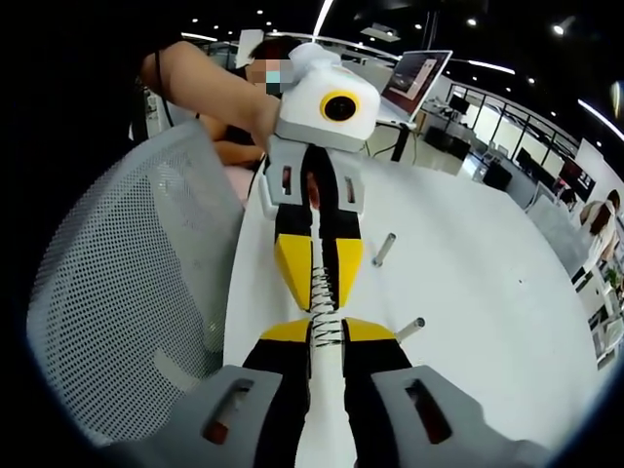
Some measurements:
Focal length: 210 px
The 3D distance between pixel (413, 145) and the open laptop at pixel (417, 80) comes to 392 centimeters.
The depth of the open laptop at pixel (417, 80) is 41 centimeters.
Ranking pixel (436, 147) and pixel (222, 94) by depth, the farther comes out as pixel (436, 147).
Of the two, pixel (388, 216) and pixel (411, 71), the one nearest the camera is pixel (388, 216).
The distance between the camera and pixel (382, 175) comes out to 53 centimeters.
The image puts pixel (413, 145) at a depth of 370 centimeters.
